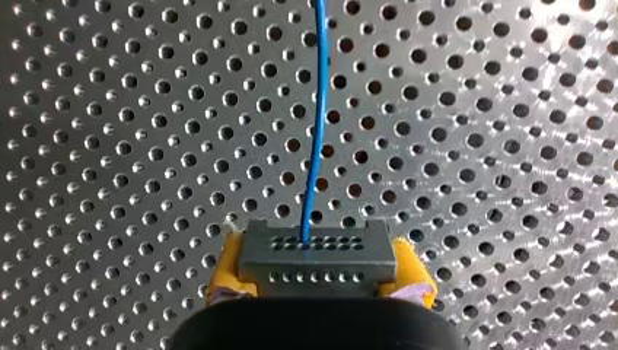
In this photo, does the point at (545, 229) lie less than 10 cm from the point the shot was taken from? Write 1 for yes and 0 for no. 0
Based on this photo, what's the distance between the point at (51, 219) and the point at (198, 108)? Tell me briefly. The 3D distance between the point at (51, 219) and the point at (198, 108) comes to 11.9 cm.
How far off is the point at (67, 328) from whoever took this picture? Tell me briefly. Measured from the camera, the point at (67, 328) is 28.9 cm away.
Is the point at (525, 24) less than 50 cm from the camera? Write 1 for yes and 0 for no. 1
